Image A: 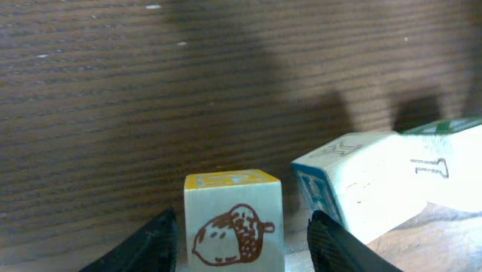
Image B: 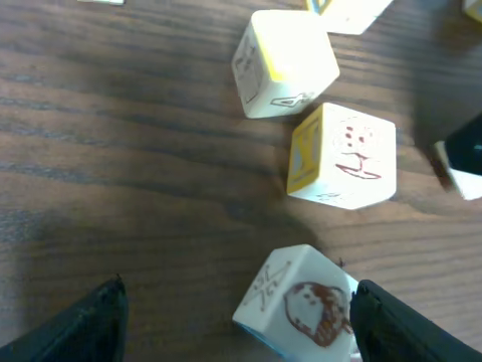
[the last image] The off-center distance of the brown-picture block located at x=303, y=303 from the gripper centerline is 2.0 centimeters right.
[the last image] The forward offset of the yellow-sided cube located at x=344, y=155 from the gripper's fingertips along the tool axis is 4.0 centimeters.
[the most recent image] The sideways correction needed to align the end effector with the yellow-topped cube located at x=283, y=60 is 1.7 centimeters right.
